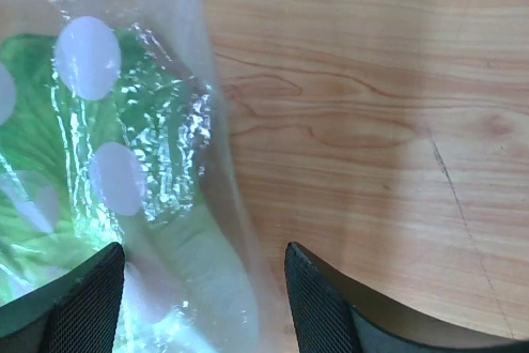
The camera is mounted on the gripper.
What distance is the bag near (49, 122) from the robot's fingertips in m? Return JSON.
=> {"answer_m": 0.081}
